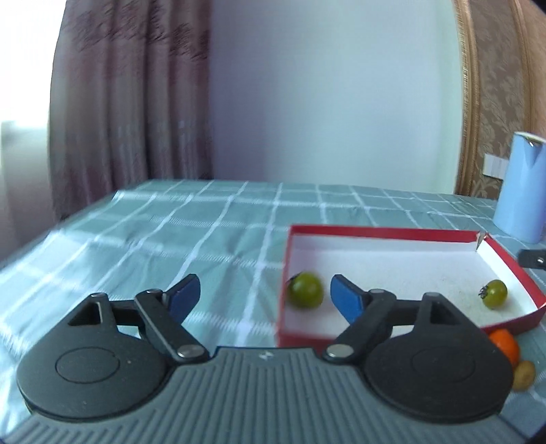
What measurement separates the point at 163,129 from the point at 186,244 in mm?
788

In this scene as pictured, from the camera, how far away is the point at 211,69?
1.18 metres

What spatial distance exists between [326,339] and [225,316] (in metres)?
0.10

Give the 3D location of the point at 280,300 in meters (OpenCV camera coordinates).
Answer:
(0.012, 0.067, 0.197)

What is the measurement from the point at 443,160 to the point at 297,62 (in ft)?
2.67

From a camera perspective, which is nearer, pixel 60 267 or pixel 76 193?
pixel 60 267

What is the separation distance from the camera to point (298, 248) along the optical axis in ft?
1.11

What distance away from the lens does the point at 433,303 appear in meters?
0.08

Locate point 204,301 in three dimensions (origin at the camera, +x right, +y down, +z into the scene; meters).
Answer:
(-0.062, 0.086, 0.242)

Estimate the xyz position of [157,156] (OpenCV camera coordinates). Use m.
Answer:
(-0.452, -0.248, 0.972)

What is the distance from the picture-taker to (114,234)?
36.8cm

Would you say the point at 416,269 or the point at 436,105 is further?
the point at 436,105

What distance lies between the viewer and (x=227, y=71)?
115.6 centimetres

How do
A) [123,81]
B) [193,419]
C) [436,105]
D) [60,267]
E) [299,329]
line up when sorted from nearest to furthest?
[193,419]
[299,329]
[60,267]
[123,81]
[436,105]

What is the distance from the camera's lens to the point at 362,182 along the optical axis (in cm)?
112.4

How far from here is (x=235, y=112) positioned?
1.22m

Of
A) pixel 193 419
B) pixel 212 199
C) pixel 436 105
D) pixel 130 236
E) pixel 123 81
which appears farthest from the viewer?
pixel 436 105

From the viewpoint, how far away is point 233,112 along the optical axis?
1.23 m

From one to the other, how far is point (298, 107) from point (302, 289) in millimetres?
1065

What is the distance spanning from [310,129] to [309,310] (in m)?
1.04

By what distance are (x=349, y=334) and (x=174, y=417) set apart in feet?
0.18

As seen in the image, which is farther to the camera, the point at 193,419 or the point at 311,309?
the point at 311,309

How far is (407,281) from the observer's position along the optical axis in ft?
0.87
